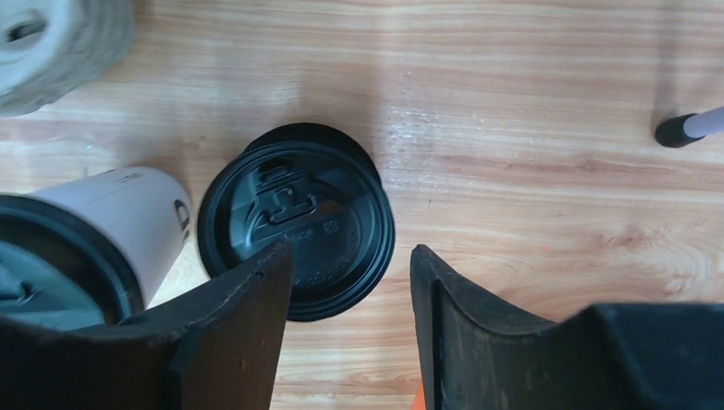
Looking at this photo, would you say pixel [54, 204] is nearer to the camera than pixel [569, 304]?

yes

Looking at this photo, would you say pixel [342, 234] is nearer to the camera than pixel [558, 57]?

yes

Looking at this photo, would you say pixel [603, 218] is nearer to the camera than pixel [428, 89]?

no

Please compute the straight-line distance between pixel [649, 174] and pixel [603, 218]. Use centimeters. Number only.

4.2

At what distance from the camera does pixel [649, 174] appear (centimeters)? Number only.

26.5

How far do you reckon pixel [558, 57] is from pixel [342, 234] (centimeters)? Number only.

17.4

